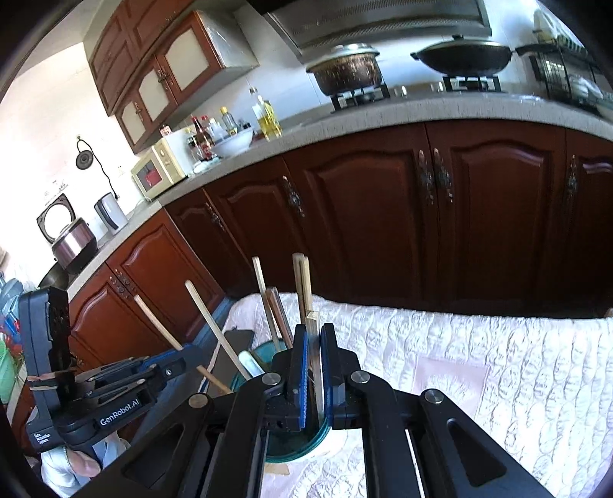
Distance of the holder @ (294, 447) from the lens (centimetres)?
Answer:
17.1
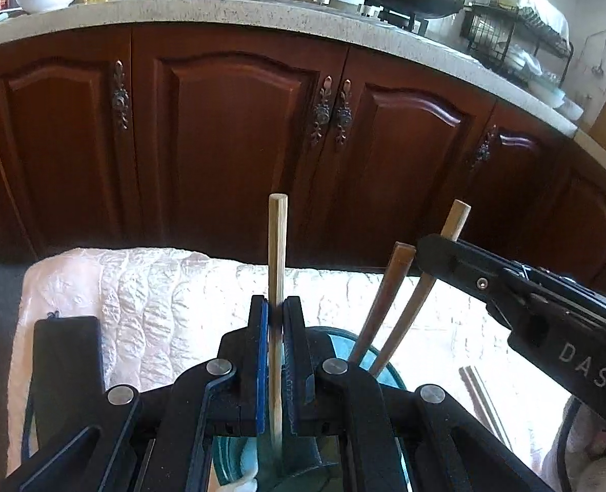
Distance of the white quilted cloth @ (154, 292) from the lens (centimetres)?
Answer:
26.7
